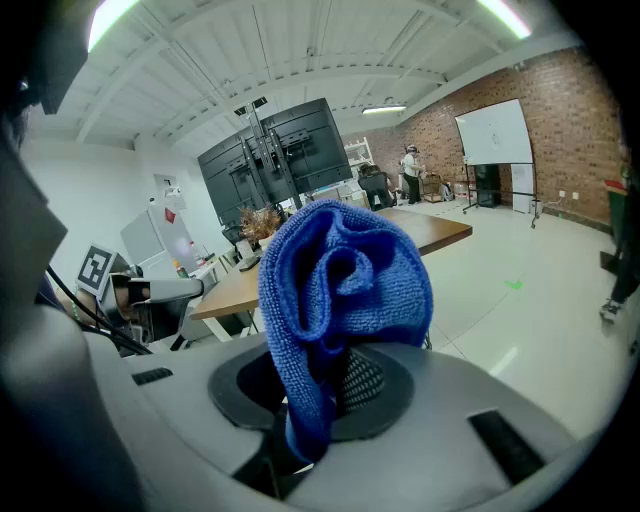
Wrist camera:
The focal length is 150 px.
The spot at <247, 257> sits 33.6 in from the camera.
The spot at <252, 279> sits 21.6 in from the camera.
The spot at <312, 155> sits 39.5 in from the camera.
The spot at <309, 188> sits 42.2 in from the camera.
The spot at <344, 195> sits 137.5 in from the camera.
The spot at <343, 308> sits 3.0 in from the camera.
